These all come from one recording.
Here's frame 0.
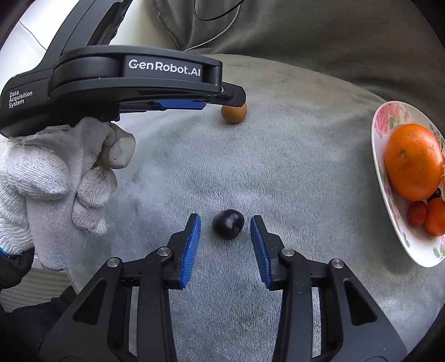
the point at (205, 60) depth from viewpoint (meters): 0.067
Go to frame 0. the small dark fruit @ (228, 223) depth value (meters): 0.121
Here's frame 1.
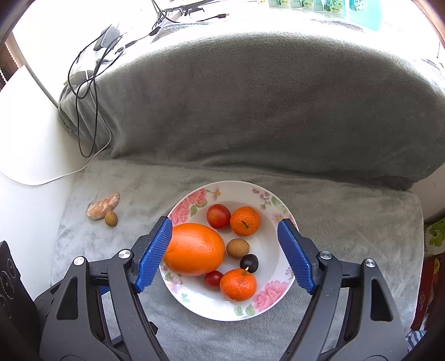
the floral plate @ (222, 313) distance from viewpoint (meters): 0.150
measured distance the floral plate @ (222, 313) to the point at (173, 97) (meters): 0.268
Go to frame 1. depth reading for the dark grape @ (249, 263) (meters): 0.179
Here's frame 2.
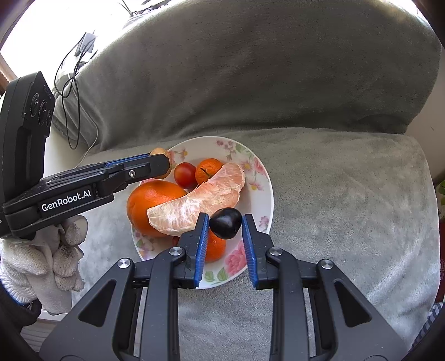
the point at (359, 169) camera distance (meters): 0.160
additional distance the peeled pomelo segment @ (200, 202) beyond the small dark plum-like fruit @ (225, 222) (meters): 0.036
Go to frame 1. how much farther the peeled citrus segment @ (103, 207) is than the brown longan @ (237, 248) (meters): 0.087
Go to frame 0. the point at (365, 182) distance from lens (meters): 0.117
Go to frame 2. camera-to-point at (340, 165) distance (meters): 0.172
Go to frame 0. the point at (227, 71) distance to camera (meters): 0.219
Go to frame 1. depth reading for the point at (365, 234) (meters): 0.168
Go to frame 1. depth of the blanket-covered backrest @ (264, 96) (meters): 0.162
